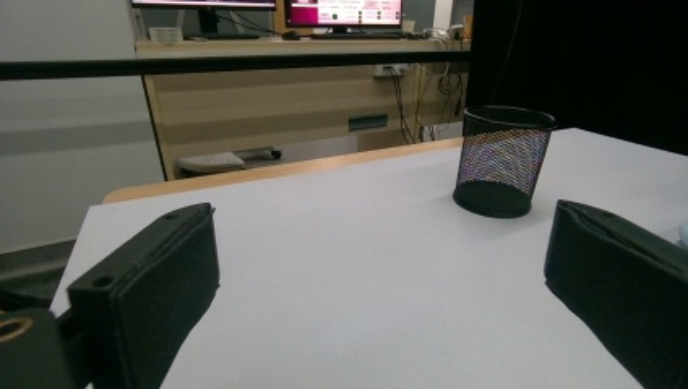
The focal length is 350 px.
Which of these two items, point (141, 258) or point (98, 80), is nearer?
point (141, 258)

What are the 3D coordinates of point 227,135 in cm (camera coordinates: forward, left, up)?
(143.8, 47.2, 23.9)

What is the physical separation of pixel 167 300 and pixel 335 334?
0.165 m

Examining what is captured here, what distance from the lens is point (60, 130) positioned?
115.5 centimetres

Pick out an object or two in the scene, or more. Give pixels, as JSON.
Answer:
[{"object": "black mesh cup", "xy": [502, 161]}]

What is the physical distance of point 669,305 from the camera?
2.47 inches

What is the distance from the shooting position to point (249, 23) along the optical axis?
1.748 m

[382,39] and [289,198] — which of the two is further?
[382,39]

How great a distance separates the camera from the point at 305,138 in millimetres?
1593

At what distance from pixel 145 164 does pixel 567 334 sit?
4.633 ft

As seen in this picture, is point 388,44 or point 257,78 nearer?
point 257,78

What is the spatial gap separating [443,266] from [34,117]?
1386 millimetres

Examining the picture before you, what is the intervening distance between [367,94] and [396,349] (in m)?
1.518

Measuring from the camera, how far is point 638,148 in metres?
0.576

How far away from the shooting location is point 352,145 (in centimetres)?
223.0

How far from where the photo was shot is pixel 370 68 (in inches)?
61.81

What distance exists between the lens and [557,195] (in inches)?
16.10

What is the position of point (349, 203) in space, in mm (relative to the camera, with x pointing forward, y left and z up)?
(387, -7, -11)
